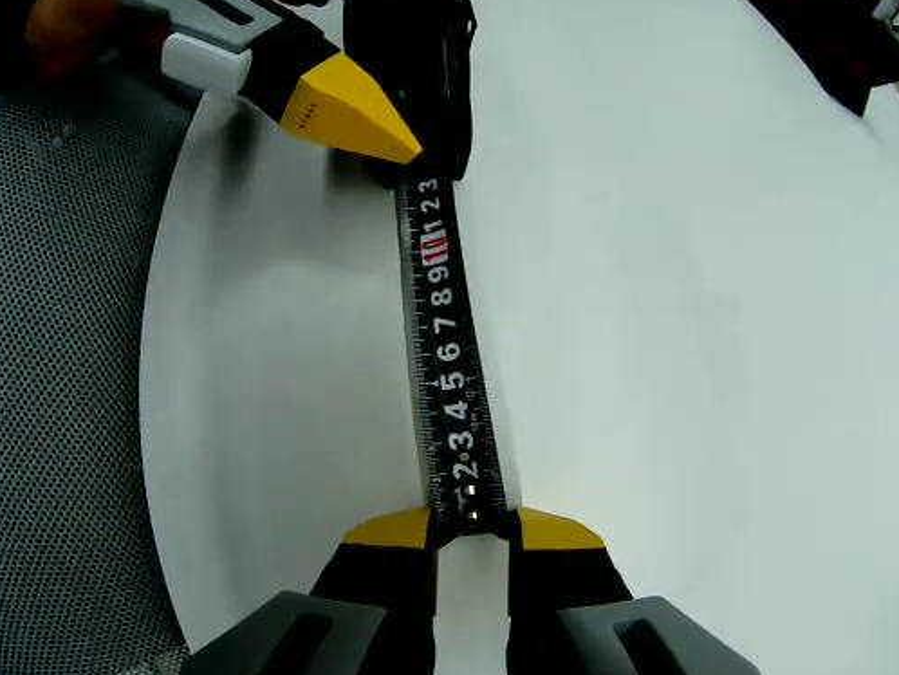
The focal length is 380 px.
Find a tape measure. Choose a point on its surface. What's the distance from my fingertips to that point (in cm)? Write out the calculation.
Where the fingertips would meet: pixel (483, 493), depth ≈ 12.5 cm
Tape measure: pixel (455, 426), depth ≈ 11.5 cm
Forward = object depth − fingertip depth = 11.5 − 12.5 = -1.0 cm
Right of the fingertips ≈ -0.9 cm
Down from the fingertips ≈ -2.8 cm
Straight-line distance = √(forward² + right² + down²) = √((-1.0)² + (-0.9)² + (-2.8)²) = 3.1 cm
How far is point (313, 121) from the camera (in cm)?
10.6
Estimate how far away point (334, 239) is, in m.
0.15
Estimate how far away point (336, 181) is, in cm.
16.1
